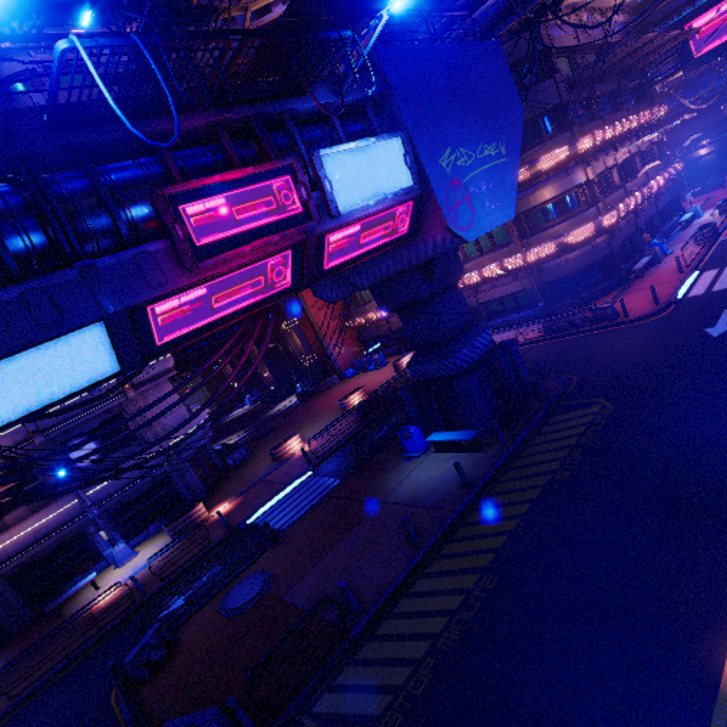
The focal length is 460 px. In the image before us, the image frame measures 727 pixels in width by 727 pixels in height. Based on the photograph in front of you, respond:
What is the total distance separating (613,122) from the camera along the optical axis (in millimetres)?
31275

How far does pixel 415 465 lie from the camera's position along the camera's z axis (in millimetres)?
19154

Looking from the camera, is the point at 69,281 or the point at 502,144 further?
the point at 502,144

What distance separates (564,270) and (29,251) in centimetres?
2834

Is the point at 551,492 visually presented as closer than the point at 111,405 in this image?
Yes

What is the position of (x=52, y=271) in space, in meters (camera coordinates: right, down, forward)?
(-5.84, -1.70, 8.99)

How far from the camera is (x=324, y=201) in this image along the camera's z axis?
469 inches

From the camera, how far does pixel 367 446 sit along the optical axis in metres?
24.6

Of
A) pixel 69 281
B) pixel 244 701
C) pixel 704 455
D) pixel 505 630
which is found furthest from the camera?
pixel 704 455

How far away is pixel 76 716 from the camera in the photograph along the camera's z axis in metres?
14.1

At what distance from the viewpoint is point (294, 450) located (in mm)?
29458

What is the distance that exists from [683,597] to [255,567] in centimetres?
1405

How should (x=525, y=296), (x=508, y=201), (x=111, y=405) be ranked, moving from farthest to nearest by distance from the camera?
(x=525, y=296) > (x=111, y=405) > (x=508, y=201)

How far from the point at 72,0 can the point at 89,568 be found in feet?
89.4

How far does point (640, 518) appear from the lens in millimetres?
10812

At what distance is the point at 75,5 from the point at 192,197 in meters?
20.7

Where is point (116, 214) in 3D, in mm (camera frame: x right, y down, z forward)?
(-4681, -2810, 9145)

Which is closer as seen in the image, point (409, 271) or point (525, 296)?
point (409, 271)

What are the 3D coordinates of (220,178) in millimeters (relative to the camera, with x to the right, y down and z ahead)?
(-2952, -3803, 9933)

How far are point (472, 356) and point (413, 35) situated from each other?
14.9 meters

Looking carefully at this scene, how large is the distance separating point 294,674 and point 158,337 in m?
8.50

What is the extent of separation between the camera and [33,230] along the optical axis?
8424 mm

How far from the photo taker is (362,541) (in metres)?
15.5
